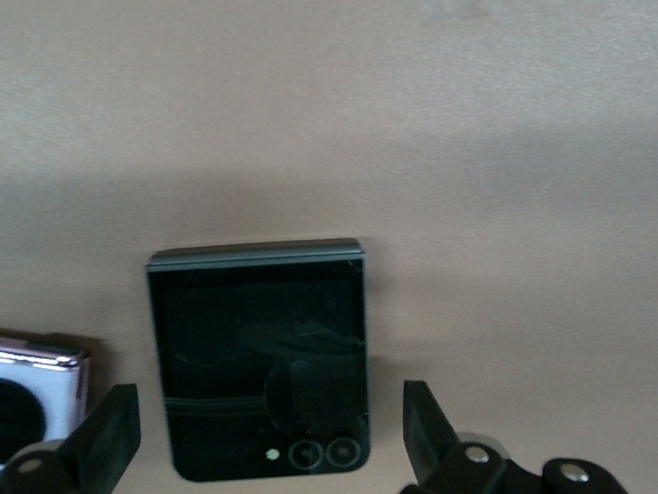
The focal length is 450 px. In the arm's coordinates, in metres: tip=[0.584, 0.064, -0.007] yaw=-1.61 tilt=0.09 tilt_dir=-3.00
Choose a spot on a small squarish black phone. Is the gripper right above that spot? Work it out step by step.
Small squarish black phone: pixel (260, 361)
Spot straight below the gripper: (273, 391)
Offset right in the image ≈ -0.003 m
Offset up in the image ≈ 0.018 m
Image right, in the arm's axes = (cos(yaw), sin(yaw)) = (cos(-1.61), sin(-1.61)) = (-0.039, -0.999)
Image up, in the arm's axes = (-sin(yaw), cos(yaw)) = (0.999, -0.039)
Move = offset right * image right + offset up * image up = -0.003 * (-0.039, -0.999) + 0.018 * (0.999, -0.039) = (0.018, 0.002) m
New position = tip + move = (0.584, 0.064) + (0.018, 0.002) = (0.602, 0.066) m
Distance to move = sqrt(0.018^2 + 0.002^2) = 0.018 m
Lined up (within 0.02 m)? 0.018 < 0.02, so yes
